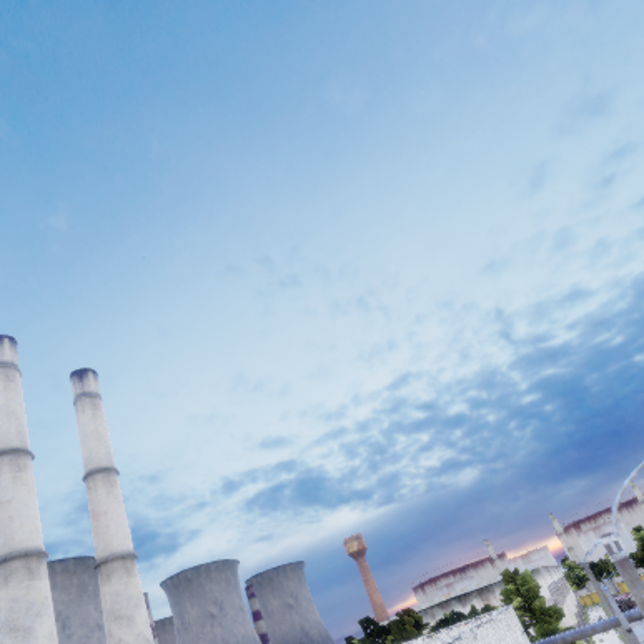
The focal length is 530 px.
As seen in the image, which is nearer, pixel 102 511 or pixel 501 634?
pixel 501 634

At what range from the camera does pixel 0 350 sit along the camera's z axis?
32807mm

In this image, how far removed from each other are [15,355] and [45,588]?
15.3 meters

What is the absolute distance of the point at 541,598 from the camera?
125 feet

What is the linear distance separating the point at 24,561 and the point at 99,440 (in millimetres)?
11382

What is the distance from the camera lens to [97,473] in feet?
113

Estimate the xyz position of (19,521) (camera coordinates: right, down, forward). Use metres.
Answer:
(-16.40, 10.99, 26.45)

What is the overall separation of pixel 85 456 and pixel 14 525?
29.6 feet

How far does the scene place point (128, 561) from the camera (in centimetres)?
3131

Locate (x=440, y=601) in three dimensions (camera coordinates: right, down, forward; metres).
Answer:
(12.54, 30.30, 53.50)

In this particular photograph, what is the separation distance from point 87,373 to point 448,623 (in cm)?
3318

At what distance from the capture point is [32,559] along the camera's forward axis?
25.5 metres

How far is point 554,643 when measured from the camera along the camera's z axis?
31476 millimetres

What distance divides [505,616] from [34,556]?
26.1 metres

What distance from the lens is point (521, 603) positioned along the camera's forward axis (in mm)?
36236

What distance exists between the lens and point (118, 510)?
33292mm

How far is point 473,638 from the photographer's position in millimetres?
19741

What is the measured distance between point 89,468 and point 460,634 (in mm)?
26743

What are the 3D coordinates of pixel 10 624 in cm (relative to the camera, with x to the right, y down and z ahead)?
(-1533, 1503, 2326)
